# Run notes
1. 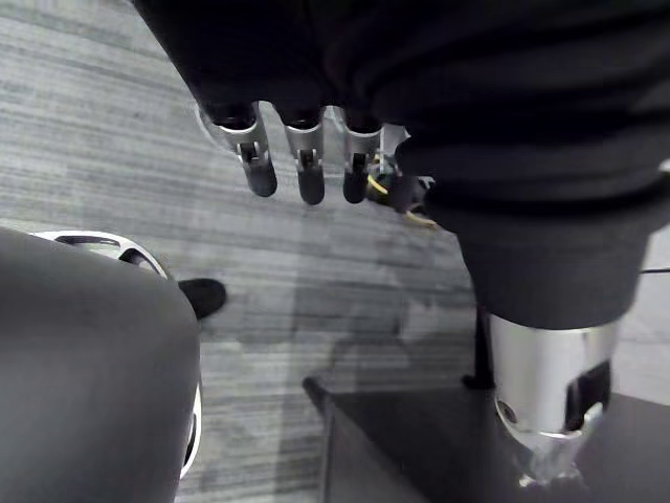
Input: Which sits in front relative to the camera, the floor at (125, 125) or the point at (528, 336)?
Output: Checking the floor at (125, 125) against the point at (528, 336), the one with less depth is the point at (528, 336).
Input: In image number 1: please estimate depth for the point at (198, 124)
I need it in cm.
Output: From the lens, the point at (198, 124) is about 62.5 cm away.
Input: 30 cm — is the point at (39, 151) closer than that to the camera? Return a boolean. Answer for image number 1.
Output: false
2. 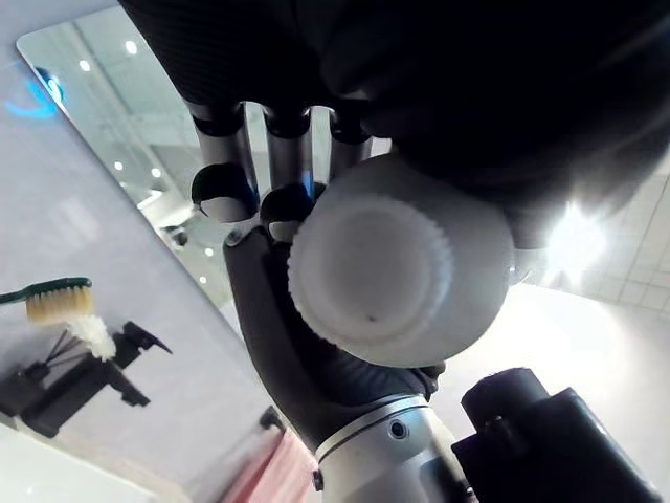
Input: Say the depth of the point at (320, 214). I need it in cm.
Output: In camera coordinates, the point at (320, 214) has a depth of 7.9 cm.
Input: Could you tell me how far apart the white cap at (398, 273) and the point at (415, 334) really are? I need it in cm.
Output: The segment joining the white cap at (398, 273) and the point at (415, 334) has a length of 1.5 cm.
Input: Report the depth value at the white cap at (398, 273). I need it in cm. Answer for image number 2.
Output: Seen from the camera, the white cap at (398, 273) lies at a depth of 7.3 cm.
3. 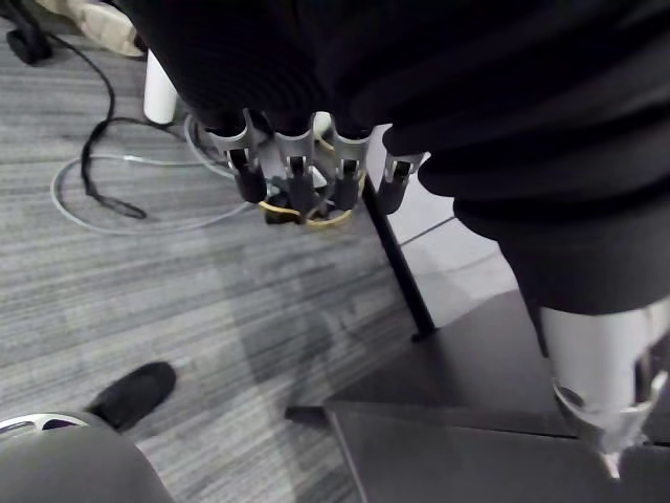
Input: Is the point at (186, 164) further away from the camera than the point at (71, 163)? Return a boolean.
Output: true
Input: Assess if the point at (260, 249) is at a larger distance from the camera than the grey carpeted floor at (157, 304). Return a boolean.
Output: true
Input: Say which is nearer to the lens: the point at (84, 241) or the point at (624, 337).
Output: Between the point at (84, 241) and the point at (624, 337), the one closer to the camera is the point at (624, 337).
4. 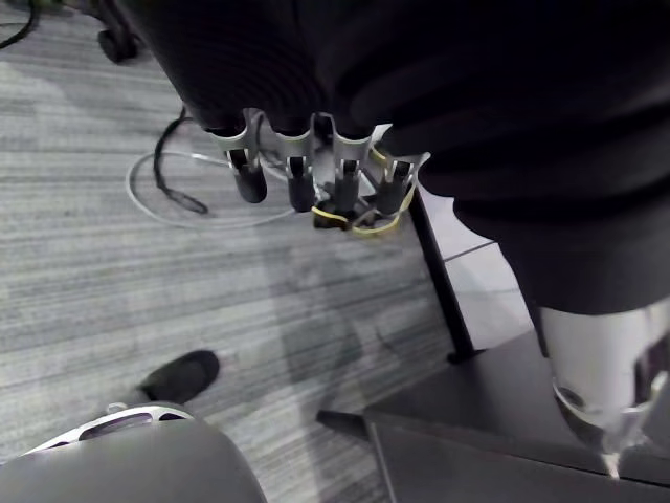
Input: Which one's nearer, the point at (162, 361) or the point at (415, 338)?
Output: Between the point at (162, 361) and the point at (415, 338), the one closer to the camera is the point at (162, 361).
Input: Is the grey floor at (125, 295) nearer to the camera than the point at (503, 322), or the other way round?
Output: For the point at (503, 322) versus the grey floor at (125, 295), closer to the camera is the grey floor at (125, 295).
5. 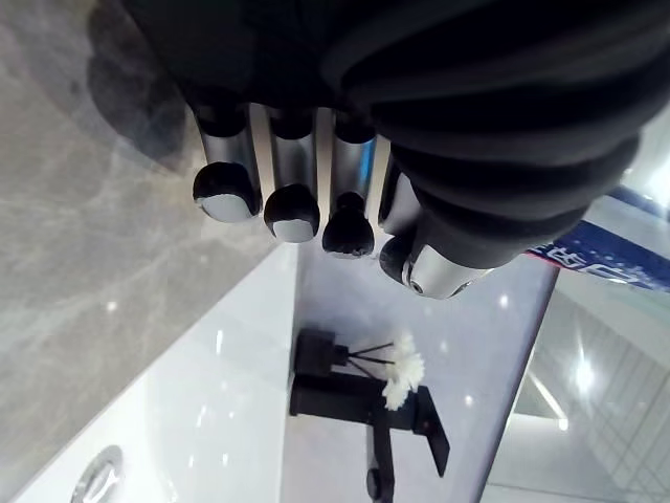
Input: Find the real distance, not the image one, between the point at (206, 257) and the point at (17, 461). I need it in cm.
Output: The distance separating the point at (206, 257) and the point at (17, 461) is roughly 11.0 cm.
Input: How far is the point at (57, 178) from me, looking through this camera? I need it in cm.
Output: Measured from the camera, the point at (57, 178) is 8.5 cm away.
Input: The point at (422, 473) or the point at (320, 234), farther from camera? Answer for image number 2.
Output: Checking the point at (422, 473) against the point at (320, 234), the farther from the camera turns out to be the point at (422, 473).
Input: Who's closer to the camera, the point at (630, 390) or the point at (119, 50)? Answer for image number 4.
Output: Of the point at (630, 390) and the point at (119, 50), the lower depth value goes to the point at (630, 390).
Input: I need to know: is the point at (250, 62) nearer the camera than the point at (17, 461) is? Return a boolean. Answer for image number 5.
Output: true
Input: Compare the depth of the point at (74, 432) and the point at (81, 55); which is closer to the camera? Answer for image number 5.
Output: Between the point at (81, 55) and the point at (74, 432), the nearer to the camera turns out to be the point at (81, 55).
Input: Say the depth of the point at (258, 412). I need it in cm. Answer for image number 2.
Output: The photo places the point at (258, 412) at a depth of 88.1 cm.
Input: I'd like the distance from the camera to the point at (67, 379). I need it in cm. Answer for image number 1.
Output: In camera coordinates, the point at (67, 379) has a depth of 11.5 cm.
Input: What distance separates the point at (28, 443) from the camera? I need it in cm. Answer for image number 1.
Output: As far as I can tell, the point at (28, 443) is 10.0 cm from the camera.
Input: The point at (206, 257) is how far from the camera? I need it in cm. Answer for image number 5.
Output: The distance from the camera to the point at (206, 257) is 18.1 cm.
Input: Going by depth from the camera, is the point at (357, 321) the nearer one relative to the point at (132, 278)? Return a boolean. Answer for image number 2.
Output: true
